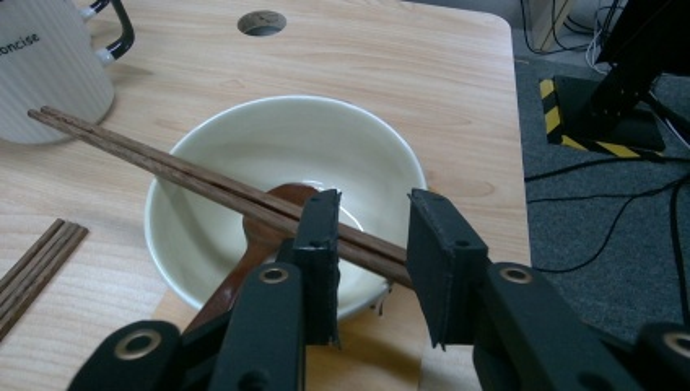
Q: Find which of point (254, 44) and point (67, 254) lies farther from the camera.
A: point (254, 44)
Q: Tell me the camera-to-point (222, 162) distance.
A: about 187 mm
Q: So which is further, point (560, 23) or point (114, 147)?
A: point (560, 23)
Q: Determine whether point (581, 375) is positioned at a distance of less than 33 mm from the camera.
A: no
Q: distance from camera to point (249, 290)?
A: about 64 mm
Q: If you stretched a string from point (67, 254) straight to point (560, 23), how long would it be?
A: about 1614 mm
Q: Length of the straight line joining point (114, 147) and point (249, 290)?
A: about 137 mm
